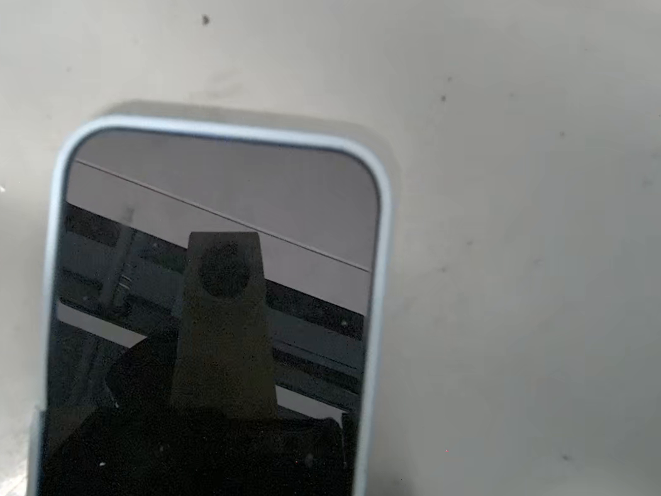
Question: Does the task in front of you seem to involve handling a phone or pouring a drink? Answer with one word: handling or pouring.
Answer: Handling

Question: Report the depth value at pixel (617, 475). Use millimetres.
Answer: 116 millimetres.

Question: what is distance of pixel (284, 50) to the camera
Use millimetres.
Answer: 101 millimetres.

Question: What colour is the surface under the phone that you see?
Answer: The surface is light grey.

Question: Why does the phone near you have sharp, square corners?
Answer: The phone's corners are actually rounded, not sharp and square.

